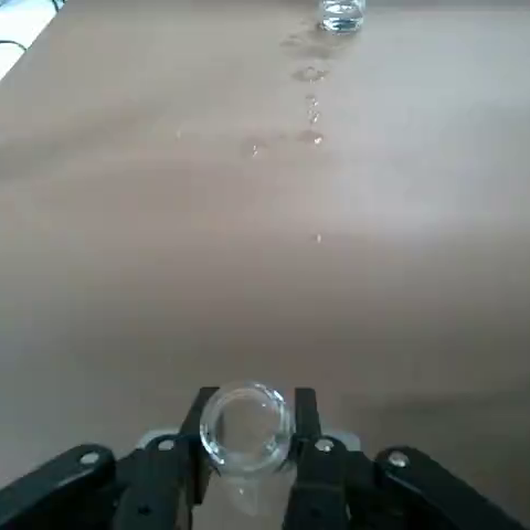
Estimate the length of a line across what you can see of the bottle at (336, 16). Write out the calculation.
Real size ≈ 5.6 cm
Edge pixels: (319, 16), (363, 16)
Size in the image = 363 − 319 = 44 px
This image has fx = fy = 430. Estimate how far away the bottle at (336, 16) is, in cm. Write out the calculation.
Depth = focal length × real size ÷ size in the image = 430 × 5.6 ÷ 44 = 54.7 cm
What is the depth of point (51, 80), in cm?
49.0
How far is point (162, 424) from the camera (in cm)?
23.3
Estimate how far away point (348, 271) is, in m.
0.297
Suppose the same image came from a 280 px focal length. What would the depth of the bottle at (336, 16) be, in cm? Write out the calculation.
Depth = focal length × real size ÷ size in the image = 280 × 5.6 ÷ 44 = 35.6 cm
